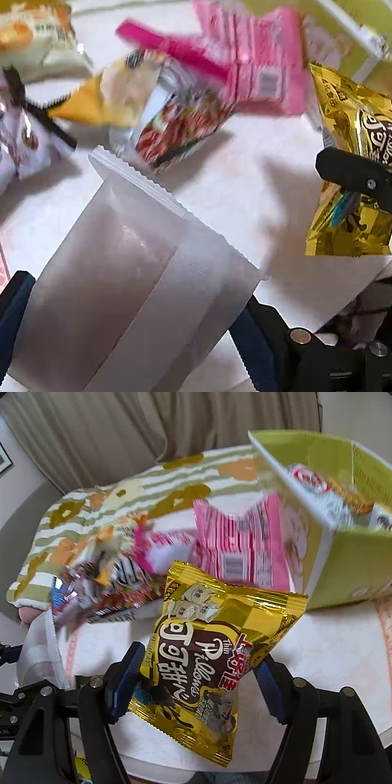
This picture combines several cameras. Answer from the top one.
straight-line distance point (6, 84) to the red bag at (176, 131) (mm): 139
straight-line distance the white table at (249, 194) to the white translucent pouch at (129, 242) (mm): 179
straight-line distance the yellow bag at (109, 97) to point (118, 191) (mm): 119
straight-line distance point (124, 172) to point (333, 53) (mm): 261
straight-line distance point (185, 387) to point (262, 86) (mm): 262
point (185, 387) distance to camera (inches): 7.2
